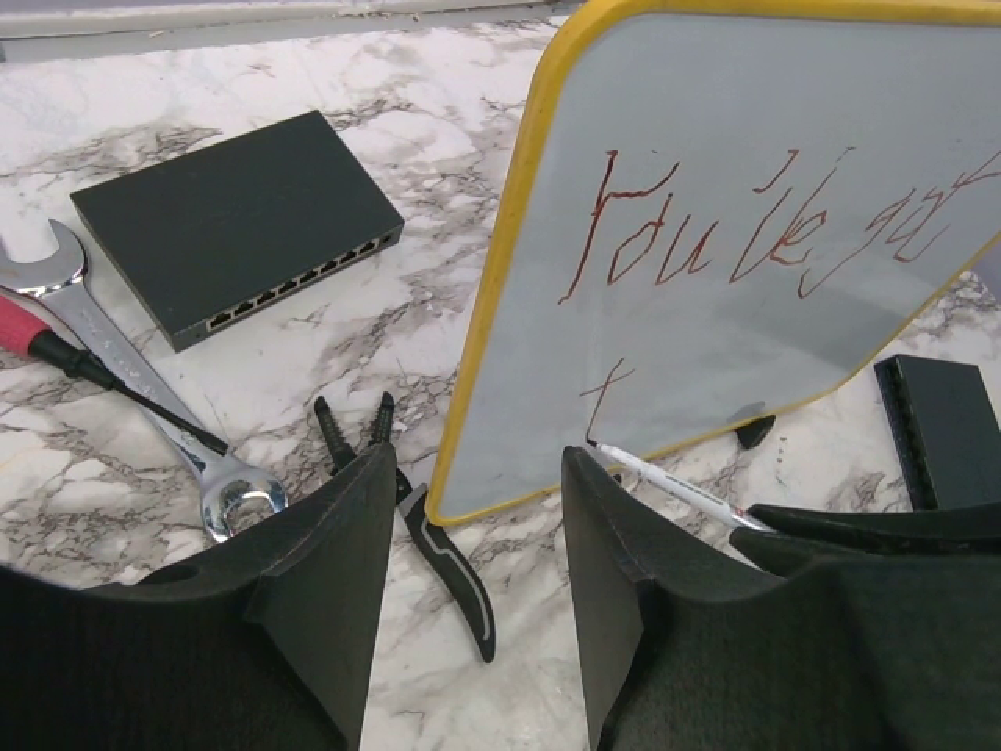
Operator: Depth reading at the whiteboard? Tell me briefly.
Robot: Around 216 mm.
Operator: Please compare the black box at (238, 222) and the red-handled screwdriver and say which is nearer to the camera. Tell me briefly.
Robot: The closer one is the red-handled screwdriver.
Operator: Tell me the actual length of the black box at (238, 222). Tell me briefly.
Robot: I'd put the black box at (238, 222) at 157 mm.
